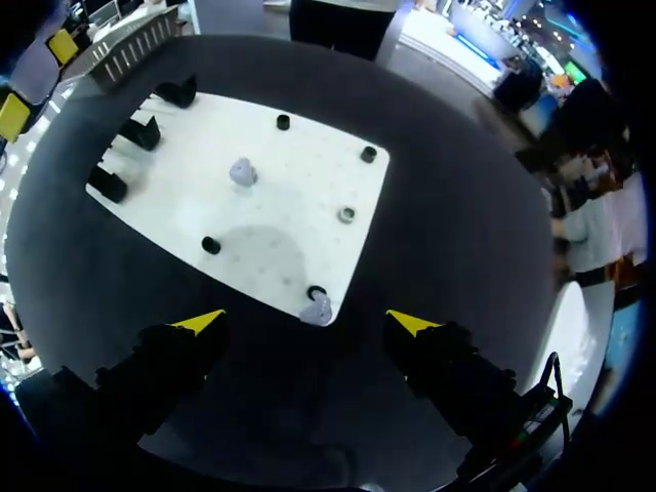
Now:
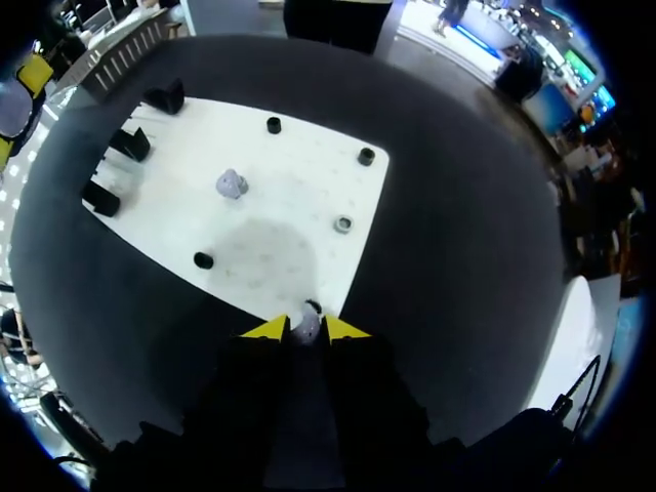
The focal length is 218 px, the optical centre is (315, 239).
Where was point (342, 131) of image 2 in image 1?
[346, 131]
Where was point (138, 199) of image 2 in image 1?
[146, 186]
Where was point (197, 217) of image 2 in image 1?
[206, 204]
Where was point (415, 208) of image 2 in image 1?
[414, 203]
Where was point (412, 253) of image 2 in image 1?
[411, 245]
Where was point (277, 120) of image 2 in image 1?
[286, 117]
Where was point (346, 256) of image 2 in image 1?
[350, 244]
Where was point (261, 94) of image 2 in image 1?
[270, 94]
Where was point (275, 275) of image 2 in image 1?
[282, 260]
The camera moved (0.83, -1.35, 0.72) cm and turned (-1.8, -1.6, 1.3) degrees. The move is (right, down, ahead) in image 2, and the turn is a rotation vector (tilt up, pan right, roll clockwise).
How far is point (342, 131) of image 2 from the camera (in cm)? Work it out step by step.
In image 1: (346, 131)
Lens distortion: too large to triangulate
Estimated depth ≈ 17.5 cm
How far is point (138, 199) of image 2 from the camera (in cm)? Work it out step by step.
In image 1: (146, 186)
Lens distortion: too large to triangulate
Estimated depth ≈ 14.6 cm
